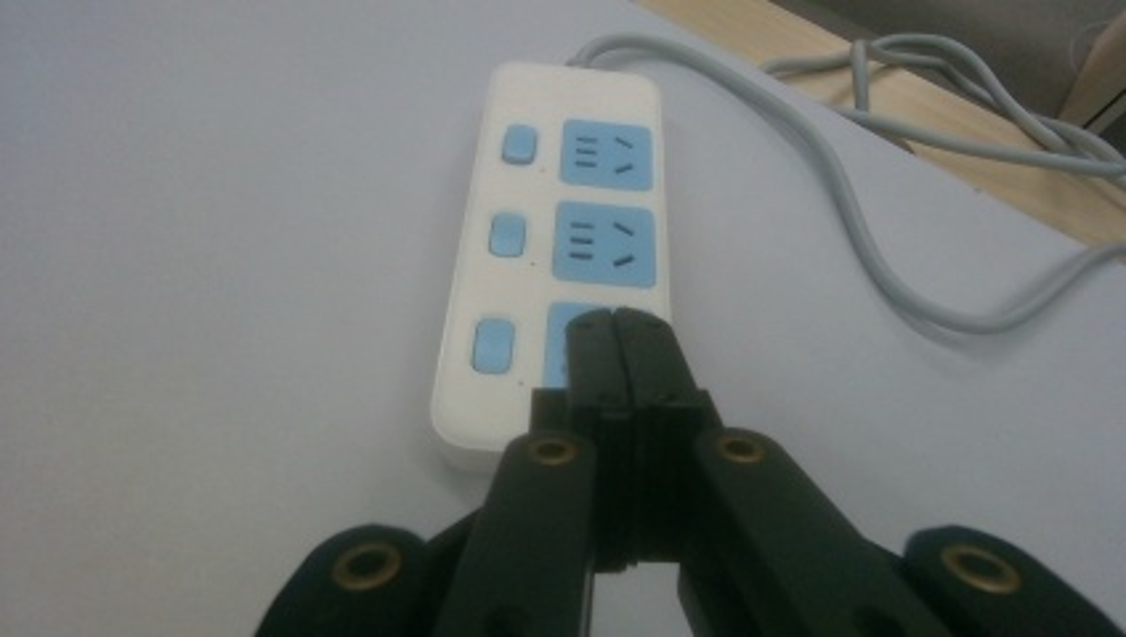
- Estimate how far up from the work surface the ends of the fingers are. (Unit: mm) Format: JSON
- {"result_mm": 87}
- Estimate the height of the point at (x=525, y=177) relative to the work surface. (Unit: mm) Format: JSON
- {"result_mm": 30}
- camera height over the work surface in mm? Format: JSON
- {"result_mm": 187}
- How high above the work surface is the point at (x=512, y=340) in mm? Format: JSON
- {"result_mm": 30}
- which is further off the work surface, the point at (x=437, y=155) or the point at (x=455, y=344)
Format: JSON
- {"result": "point at (x=455, y=344)"}
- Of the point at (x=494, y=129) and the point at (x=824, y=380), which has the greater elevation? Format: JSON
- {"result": "point at (x=494, y=129)"}
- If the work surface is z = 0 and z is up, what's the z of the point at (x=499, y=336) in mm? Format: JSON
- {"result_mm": 29}
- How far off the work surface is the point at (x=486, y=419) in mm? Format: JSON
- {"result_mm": 29}
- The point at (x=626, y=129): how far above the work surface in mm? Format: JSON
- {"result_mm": 30}
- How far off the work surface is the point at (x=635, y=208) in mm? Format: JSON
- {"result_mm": 31}
